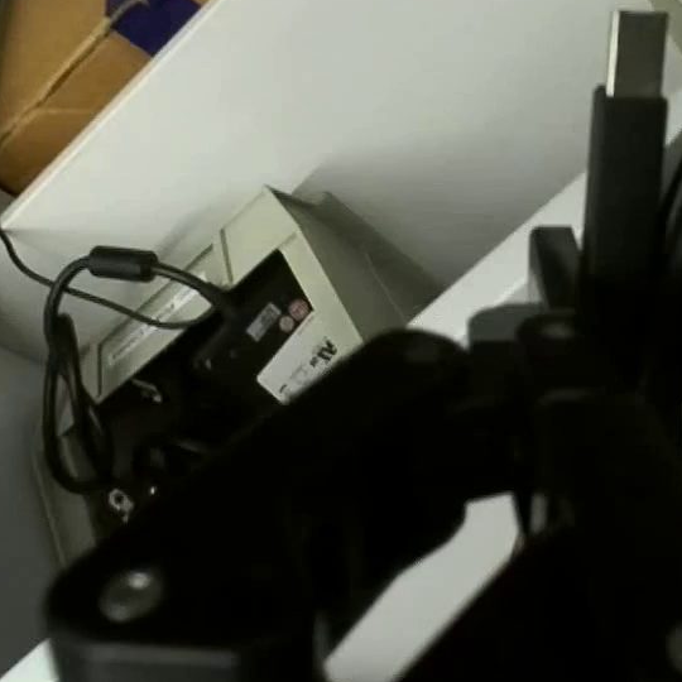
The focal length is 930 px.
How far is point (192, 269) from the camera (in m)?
0.55
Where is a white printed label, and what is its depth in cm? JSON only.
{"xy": [310, 352], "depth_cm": 49.6}
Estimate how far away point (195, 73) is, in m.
0.56
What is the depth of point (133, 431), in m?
0.53
